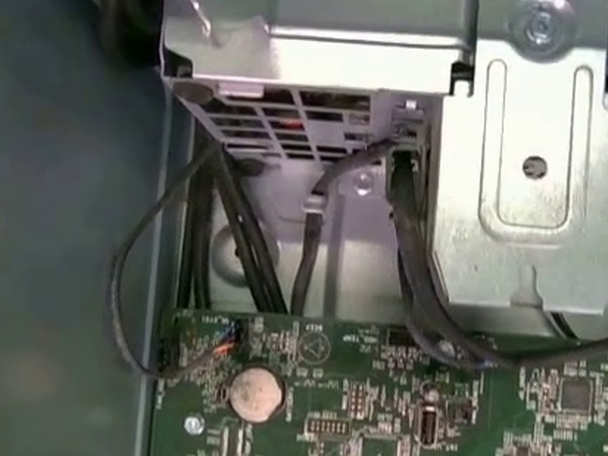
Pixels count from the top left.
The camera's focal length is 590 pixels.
> How far back from the lens is the point at [41, 318]? Use cm.
About 14.8 centimetres
> Tell me the distance from the viewpoint to the point at [345, 196]. Use cm.
About 24.4 centimetres
> Find the depth of the point at [417, 286]. Use cm.
About 15.6 centimetres
> Along the viewing direction, how far away is the point at [588, 377]? Use cm.
About 21.2 centimetres
> depth check: the green motherboard @ [379, 430] vs the point at [471, 344], which is farther
The green motherboard @ [379, 430]
> In terms of distance from the camera, does the point at [333, 83] exceed the point at [311, 265]? (Y/N)
N
> Length of the straight line joining the green motherboard @ [379, 430] and the point at [471, 344]? Use cm.
About 6.4 centimetres
